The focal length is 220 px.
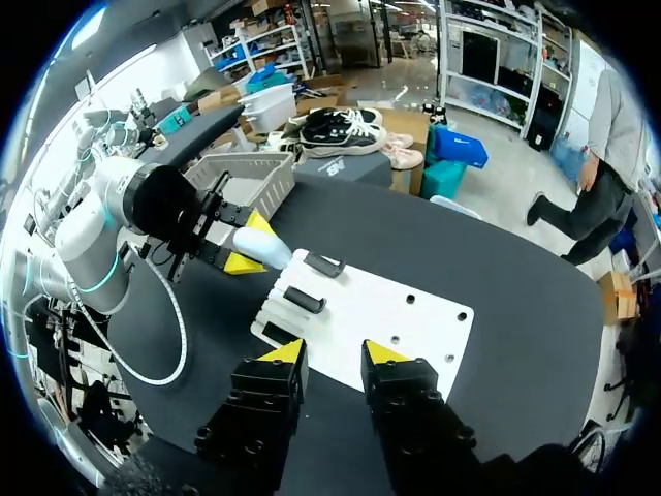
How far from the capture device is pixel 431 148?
1.099 m

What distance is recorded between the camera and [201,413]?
24.7 cm

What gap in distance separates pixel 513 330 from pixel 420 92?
3471mm

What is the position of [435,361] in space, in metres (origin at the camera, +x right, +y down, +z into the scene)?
(0.131, 0.133, 0.241)

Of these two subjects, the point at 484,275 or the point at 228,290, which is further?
the point at 228,290

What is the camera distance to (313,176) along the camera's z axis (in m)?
0.476

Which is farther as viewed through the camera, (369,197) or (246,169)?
(246,169)

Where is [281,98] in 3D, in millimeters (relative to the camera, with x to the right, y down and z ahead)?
(-427, -1281, 1352)

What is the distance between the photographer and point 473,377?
0.731 feet

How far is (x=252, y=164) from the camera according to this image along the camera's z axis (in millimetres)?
474

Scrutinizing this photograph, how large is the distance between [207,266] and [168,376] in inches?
9.79

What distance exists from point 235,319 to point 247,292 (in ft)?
0.167

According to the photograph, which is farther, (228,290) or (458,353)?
(228,290)

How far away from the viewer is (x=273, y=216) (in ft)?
1.414

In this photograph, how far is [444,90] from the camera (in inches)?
73.28

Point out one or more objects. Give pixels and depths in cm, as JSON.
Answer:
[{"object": "board", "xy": [387, 315], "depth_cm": 28.5}, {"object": "basket", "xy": [251, 174], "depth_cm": 50.5}]

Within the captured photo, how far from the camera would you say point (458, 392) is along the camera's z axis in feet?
0.717

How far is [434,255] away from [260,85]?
8.513ft
